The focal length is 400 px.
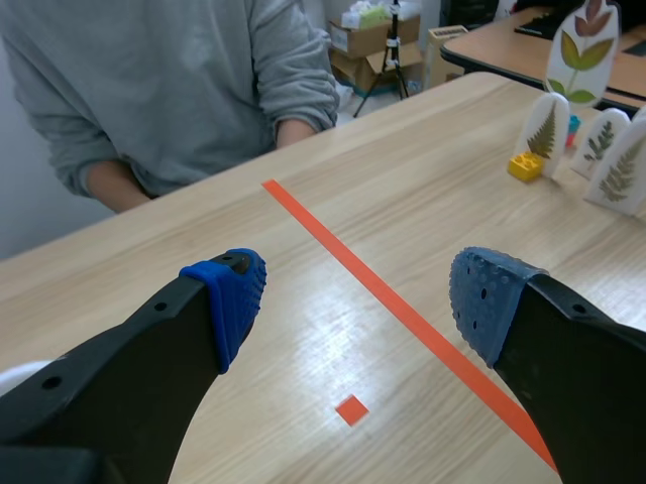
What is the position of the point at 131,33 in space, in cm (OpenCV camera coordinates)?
(-27.6, -30.8, 55.5)

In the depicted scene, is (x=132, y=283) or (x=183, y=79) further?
(x=183, y=79)

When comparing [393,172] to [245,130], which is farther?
[245,130]

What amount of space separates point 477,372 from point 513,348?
10.54 inches

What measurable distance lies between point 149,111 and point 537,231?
59.3cm

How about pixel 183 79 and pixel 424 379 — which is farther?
pixel 183 79

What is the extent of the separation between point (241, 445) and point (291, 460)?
0.138ft

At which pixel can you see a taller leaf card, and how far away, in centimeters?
(582, 41), 49.4 centimeters

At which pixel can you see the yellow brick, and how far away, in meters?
(525, 166), 0.527 meters

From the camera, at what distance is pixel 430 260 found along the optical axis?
17.49 inches

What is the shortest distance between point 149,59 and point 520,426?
2.156ft

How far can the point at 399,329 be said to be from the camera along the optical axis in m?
0.38

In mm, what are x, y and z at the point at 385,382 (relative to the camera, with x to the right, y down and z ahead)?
(51, 116, 346)

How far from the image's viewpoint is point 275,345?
14.89 inches

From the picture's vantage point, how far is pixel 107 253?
18.78 inches

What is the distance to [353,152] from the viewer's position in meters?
0.61

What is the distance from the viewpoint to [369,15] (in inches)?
84.46

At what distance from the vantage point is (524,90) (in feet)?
2.40

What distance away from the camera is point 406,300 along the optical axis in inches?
16.03
